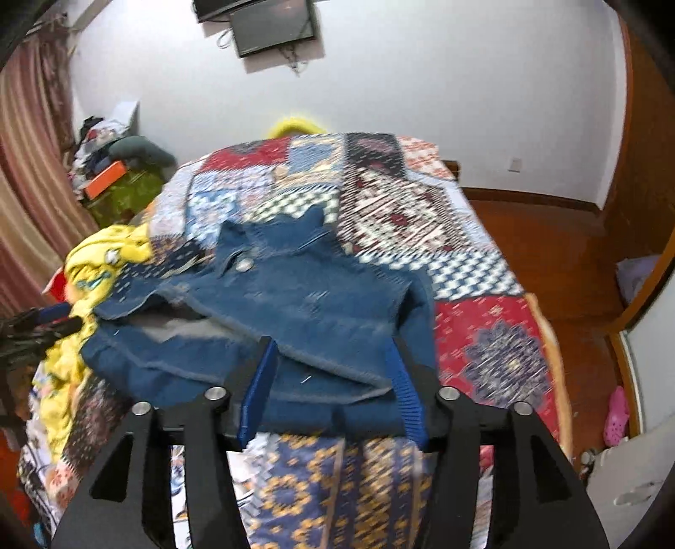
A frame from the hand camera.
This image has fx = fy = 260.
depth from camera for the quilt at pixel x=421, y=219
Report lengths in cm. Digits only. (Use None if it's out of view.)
44.1
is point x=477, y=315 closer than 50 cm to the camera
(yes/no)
Yes.
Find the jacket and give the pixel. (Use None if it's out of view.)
x=303, y=303
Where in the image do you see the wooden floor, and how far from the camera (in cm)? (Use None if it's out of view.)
x=548, y=236, 103.9 cm
